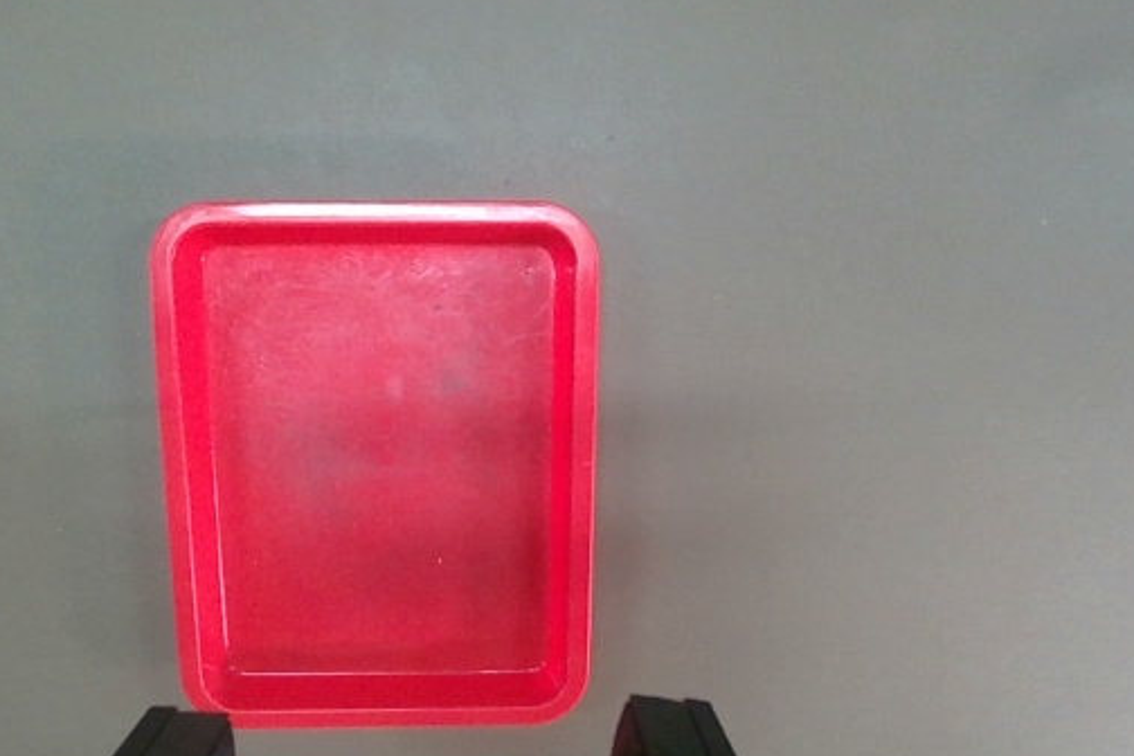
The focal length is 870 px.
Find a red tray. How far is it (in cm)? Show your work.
Location: (376, 367)
Edge pixels: (374, 205), (374, 723)
Size in the image = 723 - 205 = 518 px
Real size ≈ 33.0 cm
Depth = focal length × real size / size in the image = 870 × 33.0 / 518 = 55.4 cm
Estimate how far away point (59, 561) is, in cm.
57.2
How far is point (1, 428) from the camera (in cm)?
55.3
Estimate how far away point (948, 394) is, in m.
0.564
